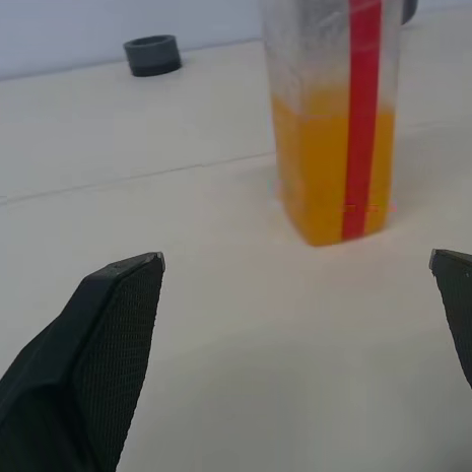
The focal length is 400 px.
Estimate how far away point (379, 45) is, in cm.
15.0
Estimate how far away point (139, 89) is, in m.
0.439
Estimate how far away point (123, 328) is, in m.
0.074
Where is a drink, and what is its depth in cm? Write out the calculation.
Location: (328, 167)
Edge pixels: (272, 115), (395, 115)
Span in pixels = 395 - 272 = 123 px
Actual span ≈ 5.7 cm
Depth = focal length × actual span / span in pixels = 400 × 5.7 / 123 = 18.5 cm
